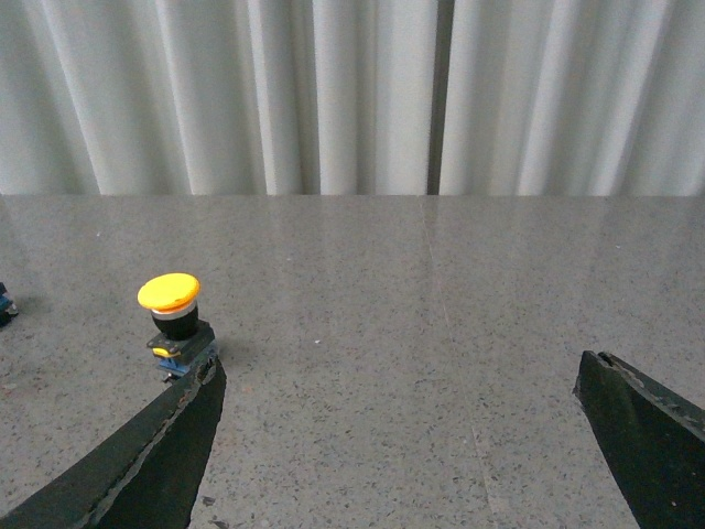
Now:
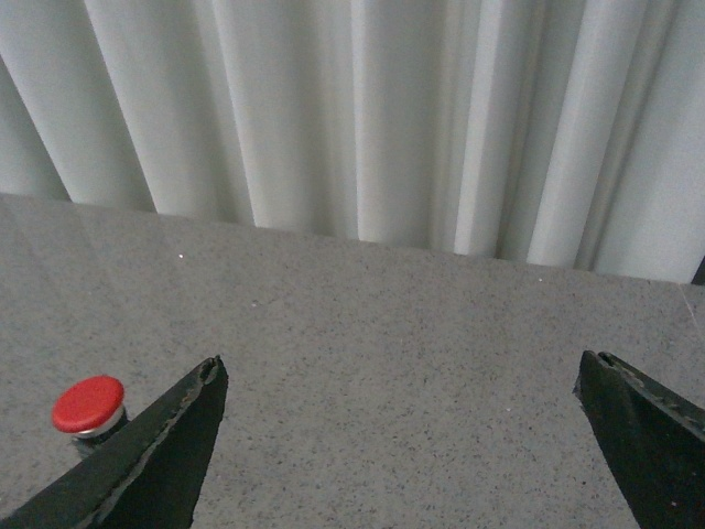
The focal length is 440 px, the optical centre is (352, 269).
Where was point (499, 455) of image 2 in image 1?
[279, 277]
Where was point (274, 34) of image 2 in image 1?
[98, 25]
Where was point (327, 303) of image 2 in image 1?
[161, 226]
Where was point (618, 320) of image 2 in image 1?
[374, 212]
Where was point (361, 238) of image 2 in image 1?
[194, 192]
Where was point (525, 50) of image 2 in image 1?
[285, 34]
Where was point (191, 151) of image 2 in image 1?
[31, 130]
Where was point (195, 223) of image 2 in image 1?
[41, 194]
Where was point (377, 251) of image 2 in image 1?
[205, 196]
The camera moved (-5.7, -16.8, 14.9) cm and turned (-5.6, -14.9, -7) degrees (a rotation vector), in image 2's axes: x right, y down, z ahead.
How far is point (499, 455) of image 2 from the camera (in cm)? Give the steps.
Match in image 1: (279, 277)
Lens distortion: small
With the camera's turn undone = (279, 277) rotated by (5.6, 14.9, 7) degrees = (396, 232)
Parallax in y = 232 - 455 = -223 px
Pixels from centre = 232 - 269 = -37 px
Depth = (focal length * move down - pixels from centre * move ahead) / parallax = (440 * (-16.8) - (-37) * 14.9) / (-223) = (-7392 - (-551.3)) / (-223) = -6840.7 / (-223) = 30.7 cm
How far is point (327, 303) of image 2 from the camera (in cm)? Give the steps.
Match in image 1: (161, 226)
Lens distortion: small
With the camera's turn undone = (161, 226) rotated by (5.6, 14.9, 7) degrees = (292, 172)
Parallax in y = 172 - 303 = -131 px
Pixels from centre = 172 - 269 = -97 px
Depth = (focal length * move down - pixels from centre * move ahead) / parallax = (440 * (-16.8) - (-97) * 14.9) / (-131) = (-7392 - (-1445.3)) / (-131) = -5946.7 / (-131) = 45.4 cm
